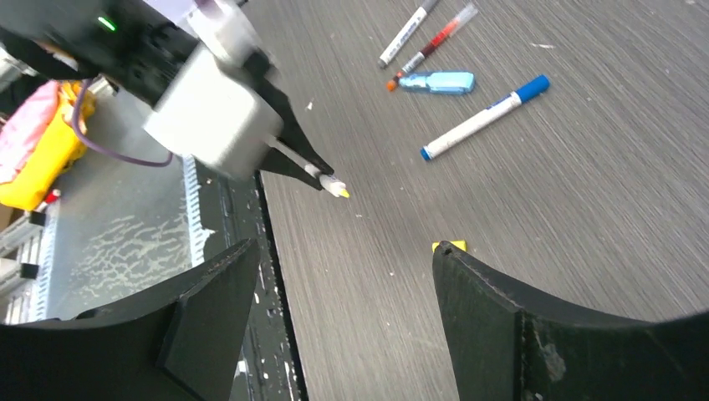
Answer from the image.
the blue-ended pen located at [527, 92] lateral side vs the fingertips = right
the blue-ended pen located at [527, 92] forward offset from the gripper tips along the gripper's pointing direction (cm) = 23.7
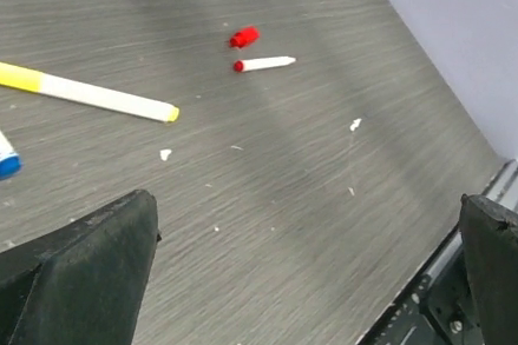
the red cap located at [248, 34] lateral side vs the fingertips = left
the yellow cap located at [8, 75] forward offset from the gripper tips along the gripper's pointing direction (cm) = 14.0
